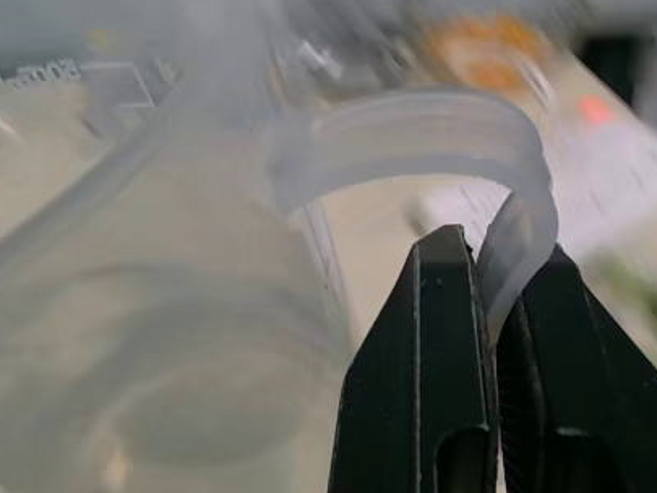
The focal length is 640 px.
<question>Distance from point column 380, row 362 to point column 485, row 492, in centimetres? Tell me briefly.</question>
<answer>Approximately 1.6 cm.</answer>
<question>Distance from point column 367, row 383 to point column 487, row 44, in centimetres? Tell me briefly.</question>
<answer>Approximately 52.1 cm.</answer>
<question>Distance from point column 380, row 81 to point column 380, row 52, in centimetres? Tell me briefly.</question>
<answer>Approximately 3.6 cm.</answer>
<question>Estimate the camera's range to point column 380, row 52. [centimetres] Tell me briefly.</question>
<answer>Close to 50.8 cm.</answer>
<question>Depth estimate for point column 367, row 383, please. [centimetres] Answer in a sentence.</question>
<answer>That's 6.5 cm.</answer>
<question>How much distance separates the camera from point column 485, row 492, in centimetres? Tell me briefly.</question>
<answer>About 6.4 cm.</answer>
<question>Need to know the nearer one: point column 380, row 362 or point column 521, row 52. Tell me briefly.</question>
<answer>Point column 380, row 362, it seems.</answer>
